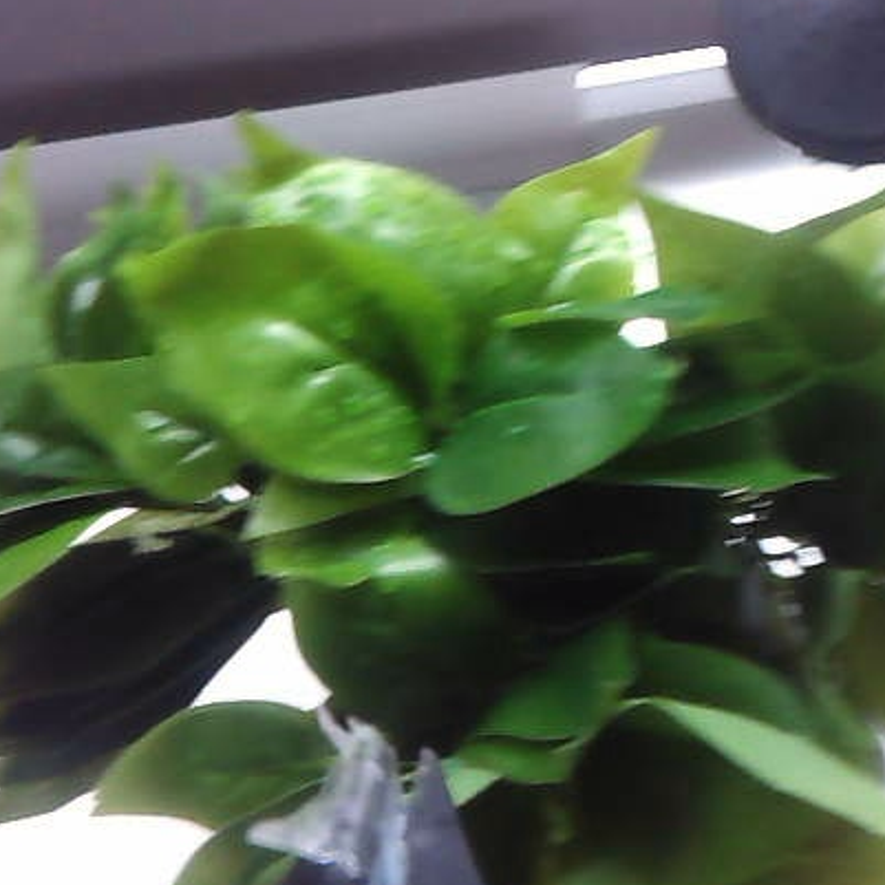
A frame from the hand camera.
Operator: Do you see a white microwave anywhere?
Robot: no
